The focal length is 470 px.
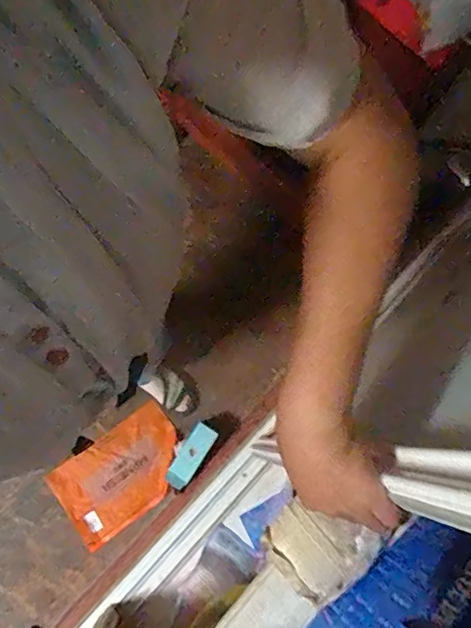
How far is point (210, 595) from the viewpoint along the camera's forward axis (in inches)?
37.22

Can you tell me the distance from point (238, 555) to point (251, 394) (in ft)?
1.340

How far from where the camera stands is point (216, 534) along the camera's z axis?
1042mm

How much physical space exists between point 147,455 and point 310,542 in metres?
0.752

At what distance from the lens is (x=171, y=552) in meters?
1.063

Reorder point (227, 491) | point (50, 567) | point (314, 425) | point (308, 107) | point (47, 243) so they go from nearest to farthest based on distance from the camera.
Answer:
point (47, 243) < point (308, 107) < point (314, 425) < point (227, 491) < point (50, 567)

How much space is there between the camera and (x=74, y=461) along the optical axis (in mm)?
1254

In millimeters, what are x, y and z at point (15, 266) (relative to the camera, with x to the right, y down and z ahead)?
(-104, -22, 221)

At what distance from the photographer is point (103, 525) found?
1.221 metres

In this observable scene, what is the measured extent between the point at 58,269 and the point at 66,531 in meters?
1.202

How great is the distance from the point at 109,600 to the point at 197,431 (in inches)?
16.36

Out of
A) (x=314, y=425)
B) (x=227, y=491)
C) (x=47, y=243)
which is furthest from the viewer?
(x=227, y=491)

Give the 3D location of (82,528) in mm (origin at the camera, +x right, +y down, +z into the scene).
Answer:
(-398, 559, 1222)

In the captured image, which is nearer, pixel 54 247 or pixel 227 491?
pixel 54 247

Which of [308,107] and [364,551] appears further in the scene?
[364,551]

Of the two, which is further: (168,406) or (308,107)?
(168,406)

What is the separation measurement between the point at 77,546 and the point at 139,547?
16.3cm

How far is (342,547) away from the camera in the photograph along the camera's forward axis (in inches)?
22.89

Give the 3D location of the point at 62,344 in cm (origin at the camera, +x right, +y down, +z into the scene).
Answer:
(-10.1, 1.8, 27.5)

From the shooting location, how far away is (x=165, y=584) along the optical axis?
97.3cm

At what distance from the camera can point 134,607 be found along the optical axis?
0.963m

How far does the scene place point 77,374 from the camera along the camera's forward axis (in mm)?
302

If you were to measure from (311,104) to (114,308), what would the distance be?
0.541 feet
